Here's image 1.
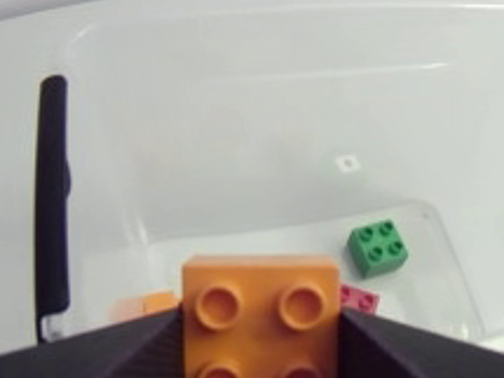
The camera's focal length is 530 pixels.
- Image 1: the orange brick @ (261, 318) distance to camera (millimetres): 102
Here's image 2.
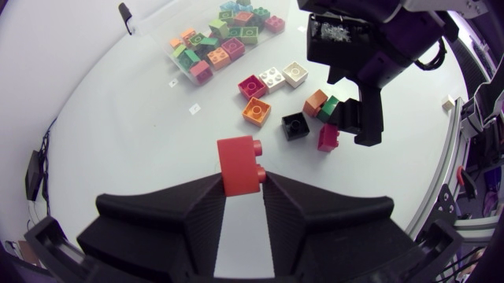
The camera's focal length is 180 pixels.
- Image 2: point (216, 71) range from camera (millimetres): 309
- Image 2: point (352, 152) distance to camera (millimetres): 236
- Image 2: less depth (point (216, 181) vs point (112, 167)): point (216, 181)
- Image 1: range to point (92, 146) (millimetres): 238
